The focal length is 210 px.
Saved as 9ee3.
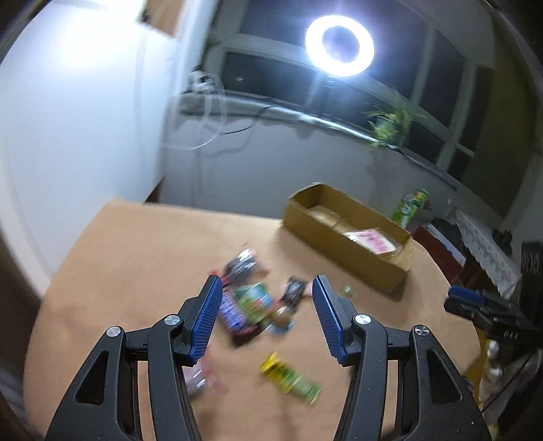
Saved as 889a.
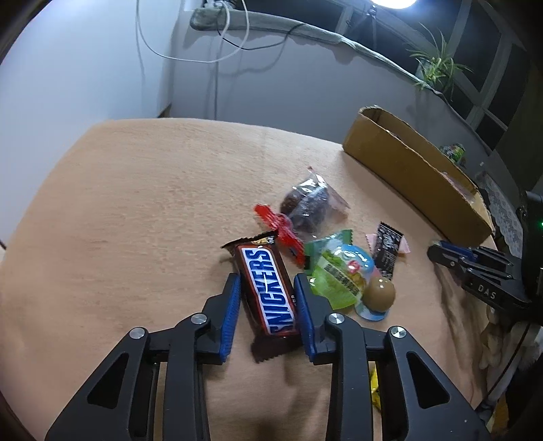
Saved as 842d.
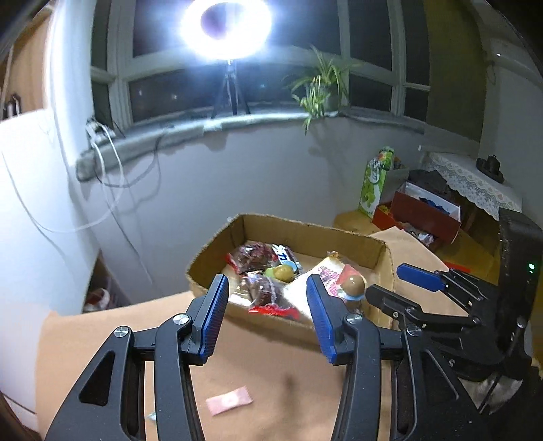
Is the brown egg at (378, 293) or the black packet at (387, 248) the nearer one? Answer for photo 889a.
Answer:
The brown egg
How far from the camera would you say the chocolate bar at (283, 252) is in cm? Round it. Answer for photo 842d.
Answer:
Roughly 33 centimeters
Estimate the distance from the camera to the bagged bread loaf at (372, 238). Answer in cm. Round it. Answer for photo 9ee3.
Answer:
Roughly 38 centimeters
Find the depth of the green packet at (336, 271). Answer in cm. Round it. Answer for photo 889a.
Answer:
Roughly 13 centimeters
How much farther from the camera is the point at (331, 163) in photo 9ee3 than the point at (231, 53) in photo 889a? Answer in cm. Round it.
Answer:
34 centimeters
